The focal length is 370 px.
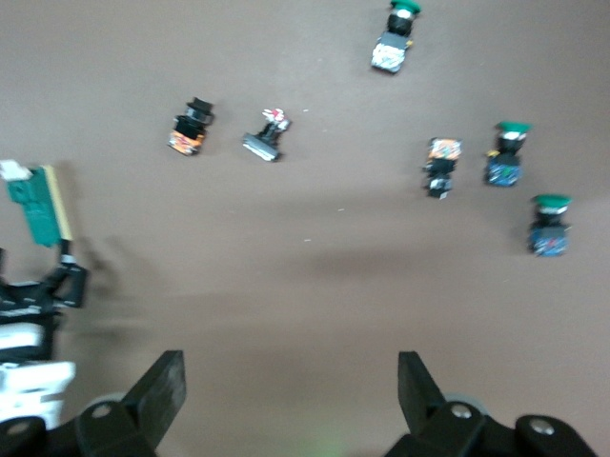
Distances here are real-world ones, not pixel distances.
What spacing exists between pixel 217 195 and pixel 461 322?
1.331 feet

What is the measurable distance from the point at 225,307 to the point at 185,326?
80 millimetres

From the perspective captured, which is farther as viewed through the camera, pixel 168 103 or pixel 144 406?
pixel 168 103

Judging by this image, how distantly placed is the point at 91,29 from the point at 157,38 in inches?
3.84

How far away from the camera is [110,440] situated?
0.097 metres

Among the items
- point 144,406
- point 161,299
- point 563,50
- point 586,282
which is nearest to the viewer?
point 144,406

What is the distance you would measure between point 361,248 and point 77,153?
1.473ft

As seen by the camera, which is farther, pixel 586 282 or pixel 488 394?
pixel 488 394

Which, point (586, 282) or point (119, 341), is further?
point (119, 341)

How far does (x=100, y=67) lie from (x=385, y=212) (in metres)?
0.451

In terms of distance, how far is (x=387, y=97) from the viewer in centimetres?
47.9

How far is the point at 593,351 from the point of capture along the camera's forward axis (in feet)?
1.737

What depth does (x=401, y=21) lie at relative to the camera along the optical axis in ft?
1.412

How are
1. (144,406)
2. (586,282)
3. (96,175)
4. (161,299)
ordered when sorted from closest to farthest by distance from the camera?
(144,406)
(586,282)
(96,175)
(161,299)

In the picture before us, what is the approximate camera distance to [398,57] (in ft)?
1.451

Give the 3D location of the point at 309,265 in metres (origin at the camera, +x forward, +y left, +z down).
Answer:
(0.551, -0.003, 0.052)

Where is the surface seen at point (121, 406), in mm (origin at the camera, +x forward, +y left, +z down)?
(115, 58, 55)

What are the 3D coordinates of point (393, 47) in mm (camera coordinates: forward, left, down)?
(439, -103, -219)

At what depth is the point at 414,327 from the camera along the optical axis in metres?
0.555

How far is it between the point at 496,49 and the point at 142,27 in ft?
1.514

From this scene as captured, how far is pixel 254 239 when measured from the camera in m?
0.552

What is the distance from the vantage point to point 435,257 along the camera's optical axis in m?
0.524

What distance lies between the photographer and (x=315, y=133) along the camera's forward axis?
1.647 ft
